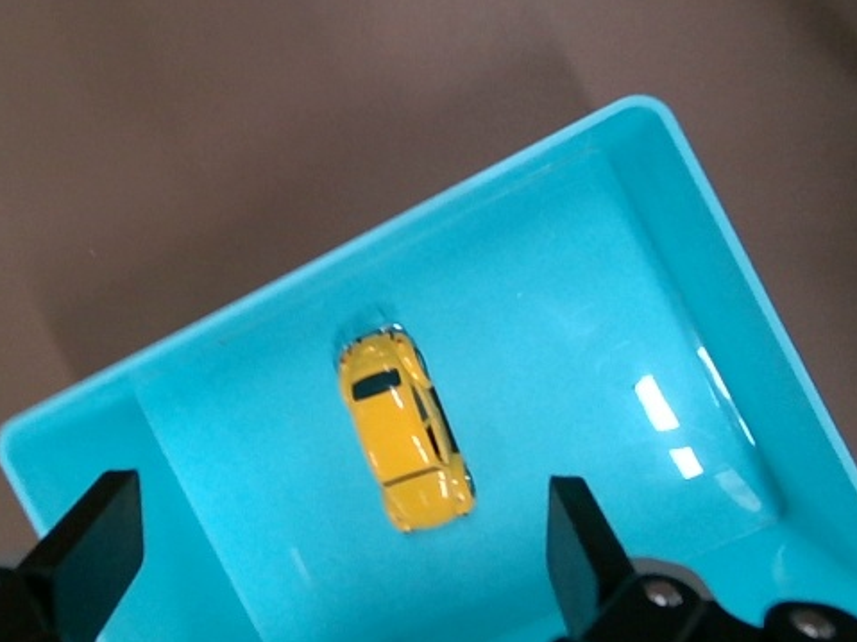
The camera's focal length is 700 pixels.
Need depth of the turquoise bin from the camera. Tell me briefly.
10.9 in from the camera.
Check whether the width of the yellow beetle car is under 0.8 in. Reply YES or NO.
NO.
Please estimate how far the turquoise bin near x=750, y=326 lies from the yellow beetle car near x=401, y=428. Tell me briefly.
Roughly 6.6 in.
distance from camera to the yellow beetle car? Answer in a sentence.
That's 13.7 in.
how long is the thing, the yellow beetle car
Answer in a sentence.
It's about 4.1 in long.
